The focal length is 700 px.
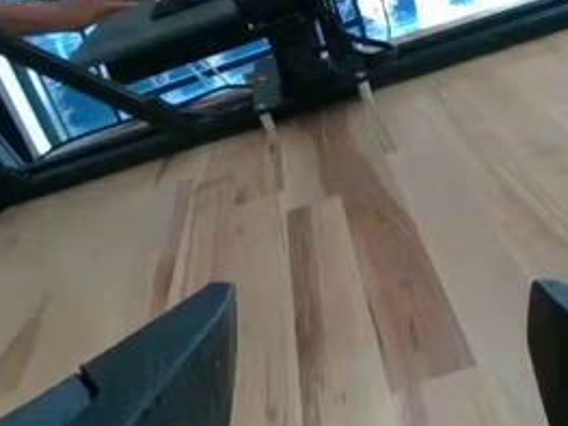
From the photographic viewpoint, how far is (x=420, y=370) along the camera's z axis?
343 millimetres

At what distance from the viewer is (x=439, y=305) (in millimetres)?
383

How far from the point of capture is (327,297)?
0.426 metres

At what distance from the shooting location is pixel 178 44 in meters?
1.112

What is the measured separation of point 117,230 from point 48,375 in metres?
0.193

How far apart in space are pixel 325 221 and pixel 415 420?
21.9 centimetres

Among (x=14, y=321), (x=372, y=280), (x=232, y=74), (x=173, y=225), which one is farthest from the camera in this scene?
(x=232, y=74)

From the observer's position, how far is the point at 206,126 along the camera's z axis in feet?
2.460

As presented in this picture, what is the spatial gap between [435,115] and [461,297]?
0.281 meters

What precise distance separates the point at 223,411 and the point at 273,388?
10.99 inches

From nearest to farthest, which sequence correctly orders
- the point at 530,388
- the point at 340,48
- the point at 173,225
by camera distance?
the point at 530,388, the point at 173,225, the point at 340,48

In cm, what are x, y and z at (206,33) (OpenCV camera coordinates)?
(-12.1, -28.5, 111.1)

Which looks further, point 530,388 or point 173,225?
point 173,225

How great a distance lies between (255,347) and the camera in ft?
1.328

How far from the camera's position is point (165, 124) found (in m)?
0.748

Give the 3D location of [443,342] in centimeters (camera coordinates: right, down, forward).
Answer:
(8.2, 6.6, 35.5)

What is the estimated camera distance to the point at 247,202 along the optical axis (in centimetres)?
58.8

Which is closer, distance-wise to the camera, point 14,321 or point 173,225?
point 14,321

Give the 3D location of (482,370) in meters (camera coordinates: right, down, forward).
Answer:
(0.095, 0.075, 0.329)

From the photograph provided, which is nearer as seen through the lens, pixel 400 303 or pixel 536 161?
pixel 400 303

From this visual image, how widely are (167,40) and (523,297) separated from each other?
867mm

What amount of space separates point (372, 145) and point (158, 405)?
55.2cm

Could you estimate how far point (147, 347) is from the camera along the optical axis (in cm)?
8.2
